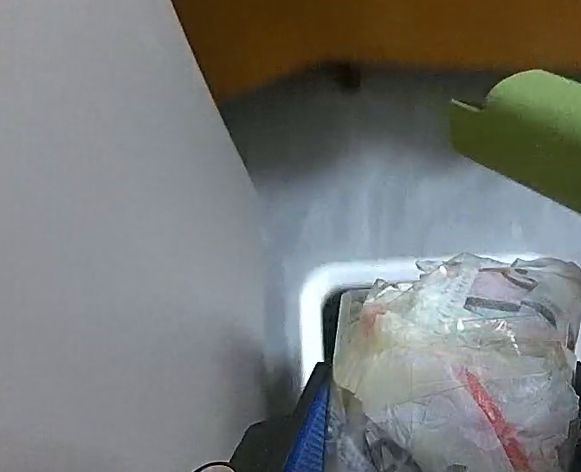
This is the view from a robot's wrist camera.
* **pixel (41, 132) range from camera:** 20 cm
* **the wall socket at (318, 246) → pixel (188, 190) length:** Not found
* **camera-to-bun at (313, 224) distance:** Not in view
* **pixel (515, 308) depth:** 9 cm
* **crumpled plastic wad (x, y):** (455, 404)
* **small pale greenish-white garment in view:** NO
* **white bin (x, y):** (313, 313)
